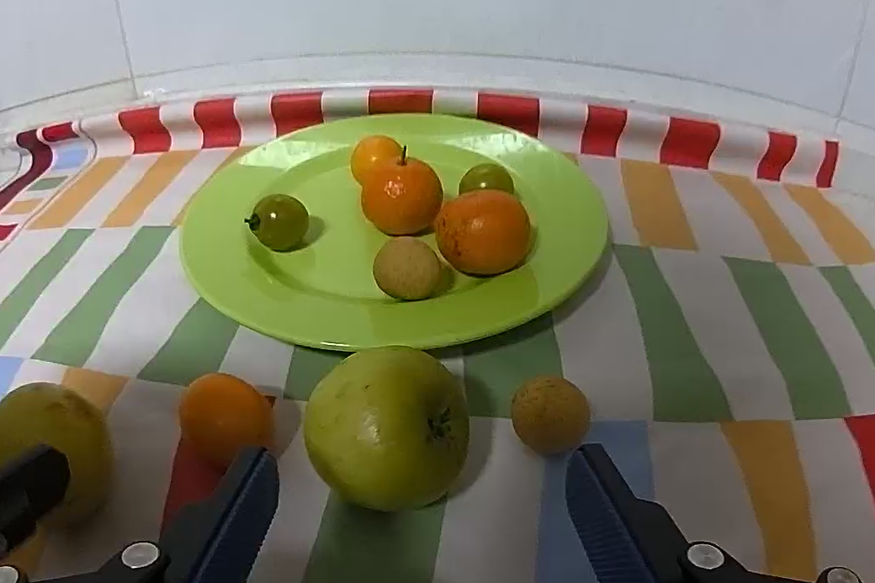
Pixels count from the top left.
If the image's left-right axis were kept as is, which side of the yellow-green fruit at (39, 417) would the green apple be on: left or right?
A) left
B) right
B
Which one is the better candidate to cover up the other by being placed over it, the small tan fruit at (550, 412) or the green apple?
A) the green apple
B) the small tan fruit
A
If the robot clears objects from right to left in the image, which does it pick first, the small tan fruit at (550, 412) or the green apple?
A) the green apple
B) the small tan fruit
B
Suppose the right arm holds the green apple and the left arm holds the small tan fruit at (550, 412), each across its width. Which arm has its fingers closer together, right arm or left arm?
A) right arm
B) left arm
B
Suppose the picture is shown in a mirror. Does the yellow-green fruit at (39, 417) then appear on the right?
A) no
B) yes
B
